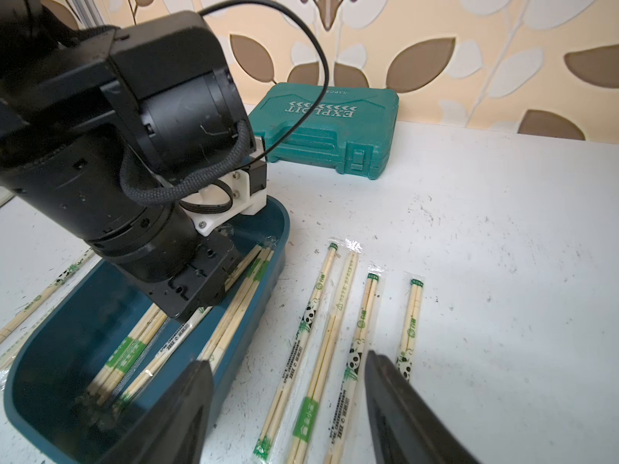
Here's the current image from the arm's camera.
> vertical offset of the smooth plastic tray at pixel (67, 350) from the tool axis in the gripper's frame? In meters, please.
0.113 m down.
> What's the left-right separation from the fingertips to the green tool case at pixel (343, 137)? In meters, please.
0.086 m right.
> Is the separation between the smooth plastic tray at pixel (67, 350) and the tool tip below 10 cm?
No.
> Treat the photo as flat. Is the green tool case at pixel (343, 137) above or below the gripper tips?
Above.
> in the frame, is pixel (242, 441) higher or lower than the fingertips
Lower.
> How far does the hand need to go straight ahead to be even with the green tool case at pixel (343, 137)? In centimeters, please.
33.8 cm.
